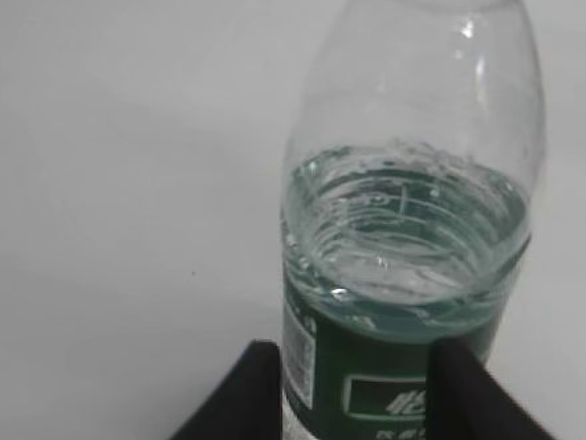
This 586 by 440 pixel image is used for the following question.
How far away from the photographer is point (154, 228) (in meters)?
0.275

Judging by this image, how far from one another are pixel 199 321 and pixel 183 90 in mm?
149

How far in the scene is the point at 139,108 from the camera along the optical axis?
0.334m

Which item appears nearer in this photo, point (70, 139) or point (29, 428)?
point (29, 428)

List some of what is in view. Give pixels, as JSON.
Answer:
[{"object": "bottle", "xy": [409, 232]}]

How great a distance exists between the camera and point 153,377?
0.746 feet

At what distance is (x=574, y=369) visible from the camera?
22.8cm

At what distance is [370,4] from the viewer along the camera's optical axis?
42.3 centimetres

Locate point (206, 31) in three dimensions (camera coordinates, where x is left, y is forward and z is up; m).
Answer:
(0.052, 0.391, 0.113)

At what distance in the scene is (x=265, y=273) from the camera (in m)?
0.259

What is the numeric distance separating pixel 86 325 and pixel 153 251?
3.9 centimetres

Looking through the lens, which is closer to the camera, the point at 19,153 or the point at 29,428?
the point at 29,428

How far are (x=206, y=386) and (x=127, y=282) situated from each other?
56mm

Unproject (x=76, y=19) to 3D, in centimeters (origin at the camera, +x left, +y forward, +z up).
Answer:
(12.7, 39.3, 11.9)

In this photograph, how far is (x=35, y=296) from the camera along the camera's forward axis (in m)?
0.251

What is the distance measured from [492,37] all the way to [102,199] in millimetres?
258

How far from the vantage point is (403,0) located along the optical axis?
43.1 centimetres

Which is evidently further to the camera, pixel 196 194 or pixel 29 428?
pixel 196 194
